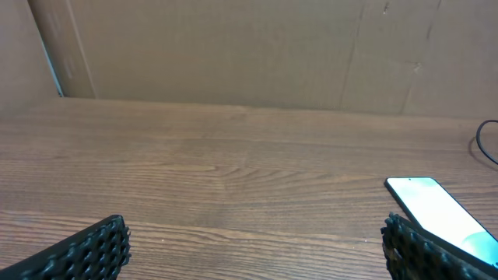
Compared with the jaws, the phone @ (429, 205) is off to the right.
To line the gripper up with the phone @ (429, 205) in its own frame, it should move 9.3 inches right and 5.9 inches down.
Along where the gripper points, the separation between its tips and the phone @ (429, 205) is 7.4 inches.
